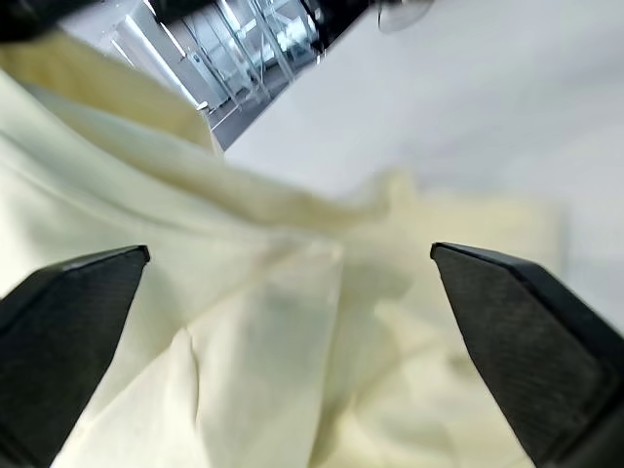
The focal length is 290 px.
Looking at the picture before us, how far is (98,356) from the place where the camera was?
77mm

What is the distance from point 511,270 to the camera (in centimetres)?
6.4

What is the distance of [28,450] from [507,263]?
10.7cm

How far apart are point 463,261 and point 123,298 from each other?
10.0 centimetres

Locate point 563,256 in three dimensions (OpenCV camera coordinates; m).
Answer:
(0.126, 0.005, 0.147)

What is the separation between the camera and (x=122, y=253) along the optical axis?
89mm

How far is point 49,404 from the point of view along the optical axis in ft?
0.199

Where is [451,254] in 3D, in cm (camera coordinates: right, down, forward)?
(4.2, 0.2, 8.9)

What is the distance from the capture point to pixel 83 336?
0.071 m

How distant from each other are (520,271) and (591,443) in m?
0.032

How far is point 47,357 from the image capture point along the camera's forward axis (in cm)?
6.0

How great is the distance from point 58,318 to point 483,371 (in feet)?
0.331

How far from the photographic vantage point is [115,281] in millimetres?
85

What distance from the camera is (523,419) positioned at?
6.2 cm

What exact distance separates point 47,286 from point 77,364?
2.0cm

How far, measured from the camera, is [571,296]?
0.058 m

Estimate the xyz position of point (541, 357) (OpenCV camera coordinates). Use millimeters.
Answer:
(45, 21, 57)

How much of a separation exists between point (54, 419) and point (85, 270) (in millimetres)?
33
